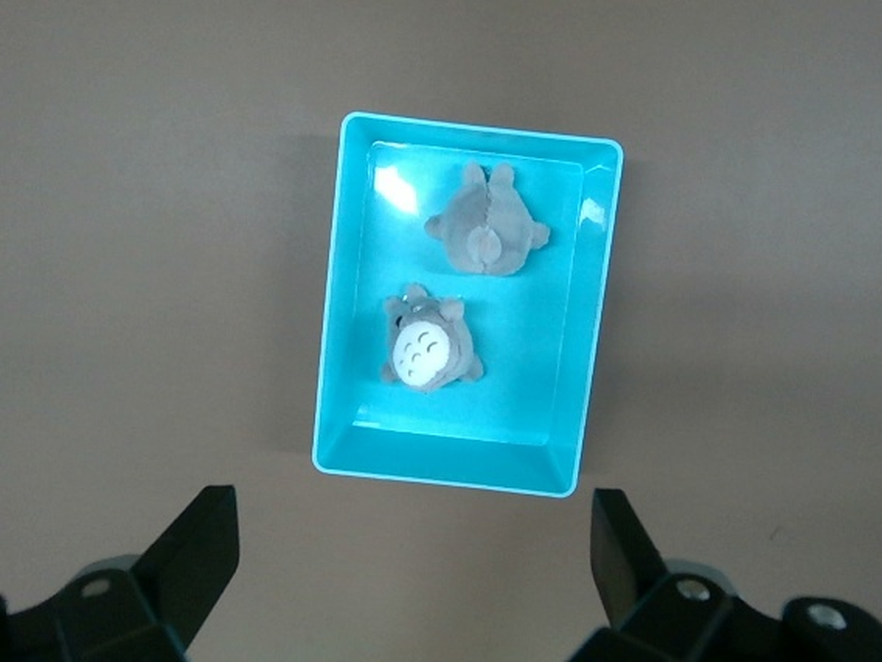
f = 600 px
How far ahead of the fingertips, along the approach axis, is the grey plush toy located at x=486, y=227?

371 mm

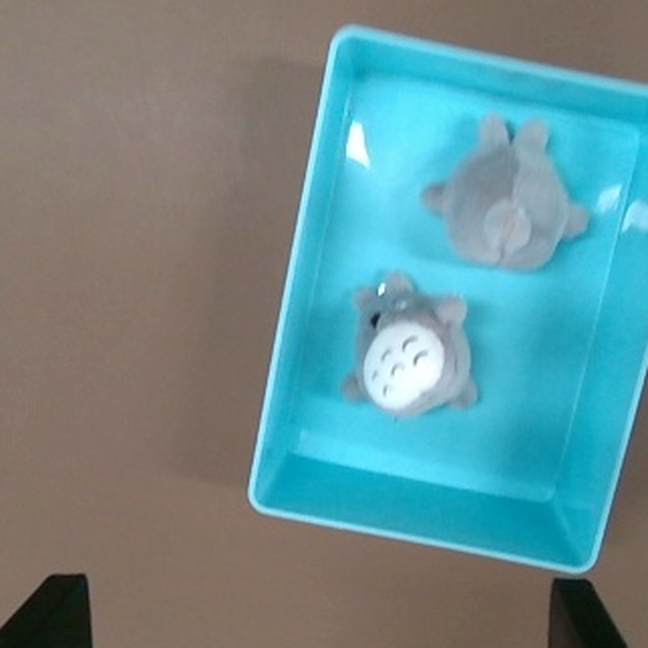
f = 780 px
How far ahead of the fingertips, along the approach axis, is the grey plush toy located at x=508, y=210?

346 mm

